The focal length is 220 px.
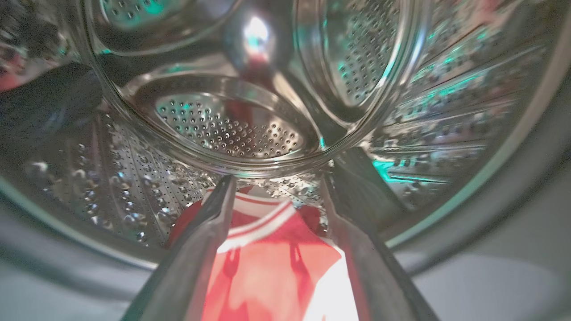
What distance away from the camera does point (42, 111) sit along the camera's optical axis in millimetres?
191

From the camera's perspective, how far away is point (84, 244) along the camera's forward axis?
14.8 cm

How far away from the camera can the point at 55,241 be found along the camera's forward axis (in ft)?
0.437

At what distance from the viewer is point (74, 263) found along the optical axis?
136 millimetres

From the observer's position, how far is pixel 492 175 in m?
0.125

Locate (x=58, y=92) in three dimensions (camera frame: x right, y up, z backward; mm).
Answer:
(-232, 64, -214)

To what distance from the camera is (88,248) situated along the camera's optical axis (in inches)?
5.85

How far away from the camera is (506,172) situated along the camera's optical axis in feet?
0.387

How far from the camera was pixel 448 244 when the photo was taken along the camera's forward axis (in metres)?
0.139

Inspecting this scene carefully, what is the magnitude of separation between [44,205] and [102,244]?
46mm

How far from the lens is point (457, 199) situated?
143 mm

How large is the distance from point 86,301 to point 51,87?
209 mm

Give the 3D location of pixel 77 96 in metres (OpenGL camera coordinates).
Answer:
(-0.237, 0.068, -0.243)

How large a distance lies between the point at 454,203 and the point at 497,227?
1.08 inches

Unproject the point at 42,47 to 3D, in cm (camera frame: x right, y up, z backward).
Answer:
(-23.6, 10.6, -19.9)

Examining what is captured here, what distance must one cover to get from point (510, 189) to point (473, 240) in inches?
1.43

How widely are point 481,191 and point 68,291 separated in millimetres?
260
